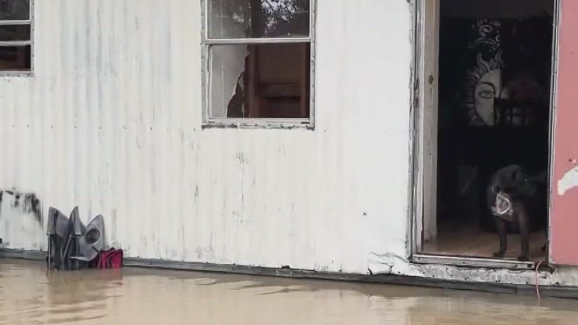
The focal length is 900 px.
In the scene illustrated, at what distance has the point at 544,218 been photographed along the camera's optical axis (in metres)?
8.05

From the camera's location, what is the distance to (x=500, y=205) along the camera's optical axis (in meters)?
6.56

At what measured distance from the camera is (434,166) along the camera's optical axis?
7314 mm

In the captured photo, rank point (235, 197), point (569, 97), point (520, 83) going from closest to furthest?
1. point (569, 97)
2. point (235, 197)
3. point (520, 83)

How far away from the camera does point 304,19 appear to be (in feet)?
23.7

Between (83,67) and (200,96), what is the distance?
121 cm

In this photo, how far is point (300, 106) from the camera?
24.1 ft

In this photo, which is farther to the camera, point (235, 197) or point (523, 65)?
point (523, 65)

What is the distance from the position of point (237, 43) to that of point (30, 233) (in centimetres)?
261

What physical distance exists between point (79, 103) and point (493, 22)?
4929mm

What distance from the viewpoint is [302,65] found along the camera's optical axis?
7352mm

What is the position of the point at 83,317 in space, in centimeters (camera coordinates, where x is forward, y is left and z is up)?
(582, 128, -98)

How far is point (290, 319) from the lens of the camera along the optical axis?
18.5ft

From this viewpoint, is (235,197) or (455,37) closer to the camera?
(235,197)

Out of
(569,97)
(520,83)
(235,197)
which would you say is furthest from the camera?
(520,83)

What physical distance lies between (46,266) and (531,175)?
4432 millimetres

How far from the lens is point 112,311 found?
600 centimetres

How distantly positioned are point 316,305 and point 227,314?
624mm

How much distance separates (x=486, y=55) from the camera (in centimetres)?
1024

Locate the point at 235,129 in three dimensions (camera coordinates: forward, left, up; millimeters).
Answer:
(7400, 427, 264)

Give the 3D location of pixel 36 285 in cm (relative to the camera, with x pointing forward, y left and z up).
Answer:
(707, 190, -94)

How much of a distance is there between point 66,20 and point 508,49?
492 cm

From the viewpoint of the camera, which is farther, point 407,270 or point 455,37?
point 455,37
